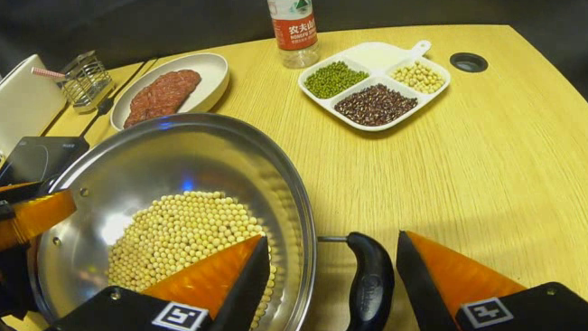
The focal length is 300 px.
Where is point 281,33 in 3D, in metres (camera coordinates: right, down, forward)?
(-0.021, -0.205, 0.365)

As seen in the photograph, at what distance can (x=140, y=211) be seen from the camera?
0.886ft

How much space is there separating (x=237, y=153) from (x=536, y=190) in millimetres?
260

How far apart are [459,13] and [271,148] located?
0.450 meters

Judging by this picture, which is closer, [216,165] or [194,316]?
[194,316]

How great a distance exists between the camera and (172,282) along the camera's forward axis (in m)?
0.104

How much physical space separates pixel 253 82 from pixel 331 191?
0.245 m

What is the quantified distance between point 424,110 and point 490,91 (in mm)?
96

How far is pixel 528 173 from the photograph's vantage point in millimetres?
198

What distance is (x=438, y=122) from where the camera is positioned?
27.0cm

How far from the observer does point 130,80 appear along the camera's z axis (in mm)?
513

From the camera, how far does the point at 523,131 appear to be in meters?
0.227

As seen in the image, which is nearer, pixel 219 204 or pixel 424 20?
pixel 219 204

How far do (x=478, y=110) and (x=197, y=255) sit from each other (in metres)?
0.322

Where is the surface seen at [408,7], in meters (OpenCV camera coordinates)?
(0.193, -0.302, 0.398)

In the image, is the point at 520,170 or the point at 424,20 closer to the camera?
the point at 520,170

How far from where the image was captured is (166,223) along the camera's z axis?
255 millimetres

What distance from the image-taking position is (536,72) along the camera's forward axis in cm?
27.2

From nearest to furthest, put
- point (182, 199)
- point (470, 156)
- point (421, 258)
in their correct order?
1. point (421, 258)
2. point (470, 156)
3. point (182, 199)

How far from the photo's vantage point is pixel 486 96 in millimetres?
273

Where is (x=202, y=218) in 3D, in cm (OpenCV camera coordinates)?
(-8.3, 5.6, 25.1)

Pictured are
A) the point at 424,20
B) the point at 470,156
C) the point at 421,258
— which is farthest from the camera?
the point at 424,20

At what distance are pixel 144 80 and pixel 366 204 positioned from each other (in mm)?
443
